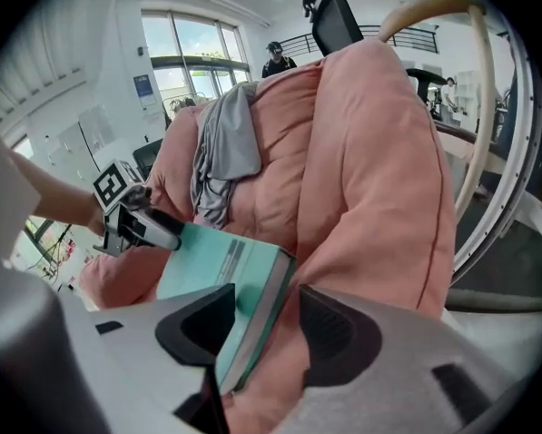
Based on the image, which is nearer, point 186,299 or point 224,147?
point 186,299

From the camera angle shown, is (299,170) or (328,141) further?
(299,170)

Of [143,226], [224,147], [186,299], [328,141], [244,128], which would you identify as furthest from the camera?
[224,147]

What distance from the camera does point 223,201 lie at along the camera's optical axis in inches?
13.22

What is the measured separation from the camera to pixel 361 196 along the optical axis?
0.10 meters

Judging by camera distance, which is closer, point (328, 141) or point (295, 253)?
point (328, 141)

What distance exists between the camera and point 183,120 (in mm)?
362

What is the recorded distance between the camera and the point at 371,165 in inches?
3.58

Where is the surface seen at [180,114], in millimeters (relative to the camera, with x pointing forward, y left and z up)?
(369, 326, 374)

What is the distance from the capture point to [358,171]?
0.10 meters

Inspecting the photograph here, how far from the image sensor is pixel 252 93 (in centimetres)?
22.7

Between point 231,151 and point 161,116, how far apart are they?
121.56 inches

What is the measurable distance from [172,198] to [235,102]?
331mm

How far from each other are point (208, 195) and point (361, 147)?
0.35 metres

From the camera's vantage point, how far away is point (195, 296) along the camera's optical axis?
7.3cm

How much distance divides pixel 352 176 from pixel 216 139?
29.1cm

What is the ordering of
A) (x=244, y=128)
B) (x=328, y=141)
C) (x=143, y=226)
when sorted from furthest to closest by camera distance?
(x=244, y=128) → (x=143, y=226) → (x=328, y=141)

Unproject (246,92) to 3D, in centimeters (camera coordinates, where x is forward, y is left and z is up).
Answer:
(22.2, 4.8, 25.9)

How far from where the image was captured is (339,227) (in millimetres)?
110

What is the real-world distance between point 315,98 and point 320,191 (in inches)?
7.96

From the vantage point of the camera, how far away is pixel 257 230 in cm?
30.4

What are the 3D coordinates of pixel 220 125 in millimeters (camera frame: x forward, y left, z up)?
(255, 109, 200)

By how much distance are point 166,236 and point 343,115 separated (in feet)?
0.97
